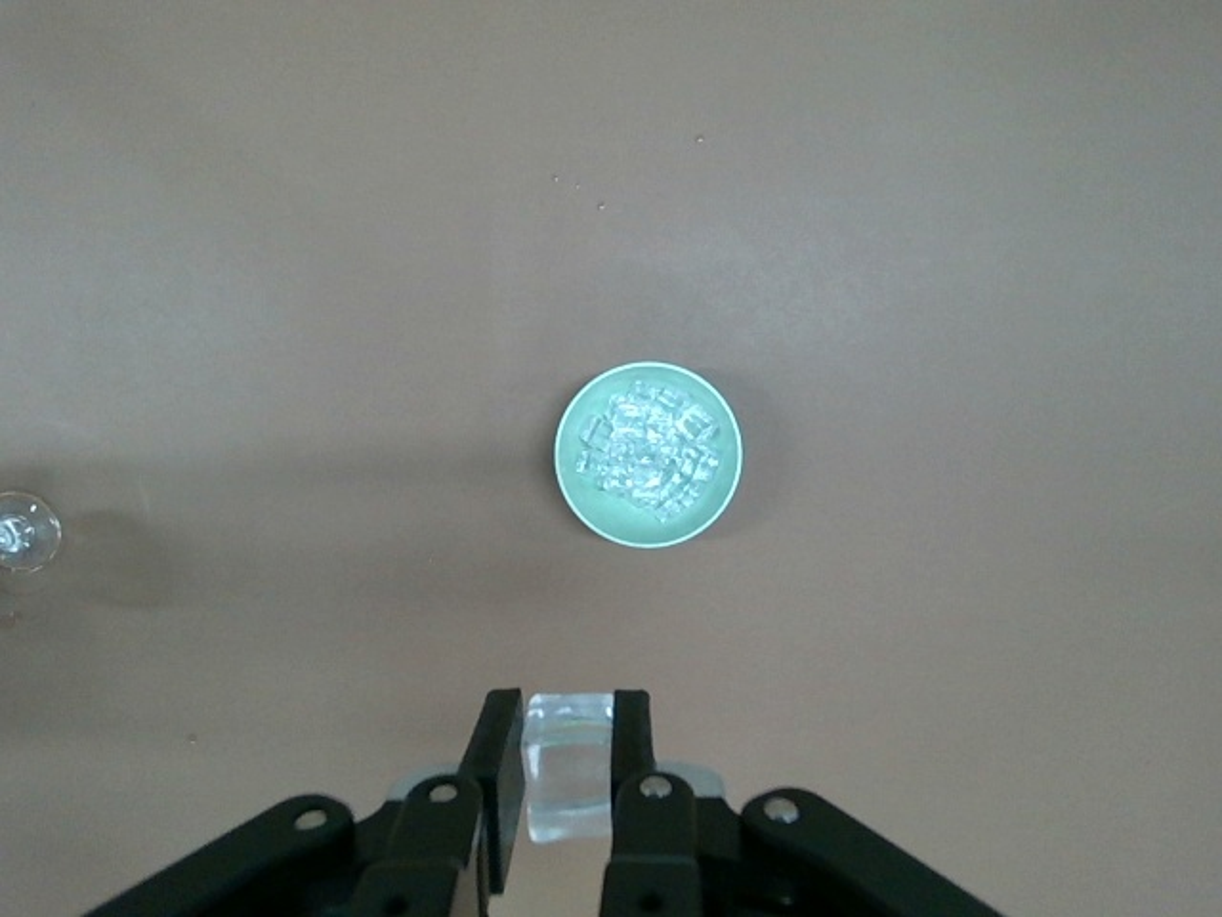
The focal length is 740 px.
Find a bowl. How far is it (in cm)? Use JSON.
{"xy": [625, 524], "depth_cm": 56.2}
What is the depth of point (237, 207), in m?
0.567
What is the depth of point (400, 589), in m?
0.605
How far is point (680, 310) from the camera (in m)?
0.568
